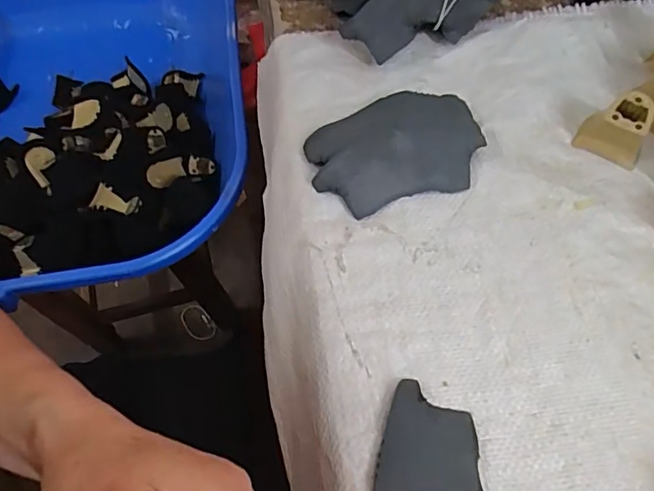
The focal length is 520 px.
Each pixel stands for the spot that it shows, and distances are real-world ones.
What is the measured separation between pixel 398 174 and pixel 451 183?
39 mm

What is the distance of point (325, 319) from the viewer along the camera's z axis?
327 mm

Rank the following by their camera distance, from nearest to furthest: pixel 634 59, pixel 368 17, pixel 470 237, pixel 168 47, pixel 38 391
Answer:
pixel 38 391 < pixel 470 237 < pixel 368 17 < pixel 634 59 < pixel 168 47

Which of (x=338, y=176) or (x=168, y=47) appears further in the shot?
(x=168, y=47)

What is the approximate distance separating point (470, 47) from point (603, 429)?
0.30 m

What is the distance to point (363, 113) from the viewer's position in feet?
1.29

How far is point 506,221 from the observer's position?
363 mm

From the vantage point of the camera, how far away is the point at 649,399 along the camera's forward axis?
1.029ft

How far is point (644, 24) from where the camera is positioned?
17.78 inches

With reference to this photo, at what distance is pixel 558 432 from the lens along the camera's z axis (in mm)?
304

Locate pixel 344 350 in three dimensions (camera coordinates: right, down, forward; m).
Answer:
(0.010, 0.062, 0.318)

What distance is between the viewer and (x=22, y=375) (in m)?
0.24

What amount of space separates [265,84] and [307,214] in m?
0.14

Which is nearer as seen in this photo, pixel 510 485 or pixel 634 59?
pixel 510 485

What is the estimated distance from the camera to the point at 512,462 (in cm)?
29.6

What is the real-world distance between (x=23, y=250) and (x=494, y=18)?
0.50 meters

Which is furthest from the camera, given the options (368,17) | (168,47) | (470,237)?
(168,47)

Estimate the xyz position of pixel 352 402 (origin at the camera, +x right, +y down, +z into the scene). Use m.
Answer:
(0.014, 0.089, 0.305)

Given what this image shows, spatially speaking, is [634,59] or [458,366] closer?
[458,366]

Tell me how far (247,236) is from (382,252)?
2.660 ft

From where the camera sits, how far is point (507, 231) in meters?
0.36

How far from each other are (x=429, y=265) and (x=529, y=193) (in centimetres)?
9.4

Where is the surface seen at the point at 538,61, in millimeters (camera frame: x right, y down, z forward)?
(171, -150, 428)
